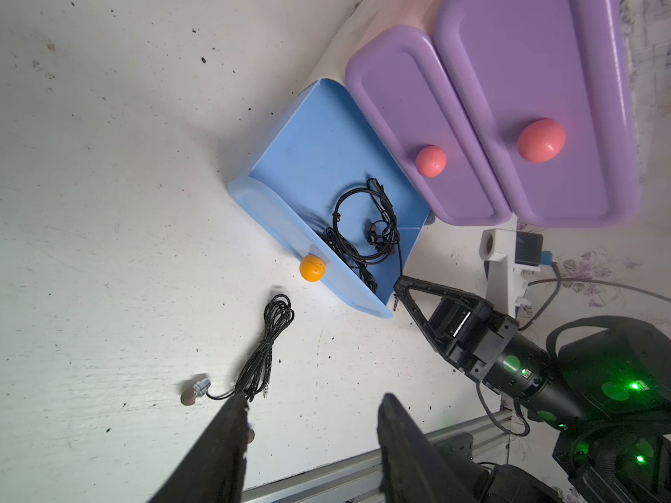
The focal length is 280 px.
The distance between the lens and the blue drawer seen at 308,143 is 11.0 inches.
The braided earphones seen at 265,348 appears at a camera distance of 10.3 inches.
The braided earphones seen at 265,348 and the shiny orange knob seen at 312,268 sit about 3.4 inches from each other.
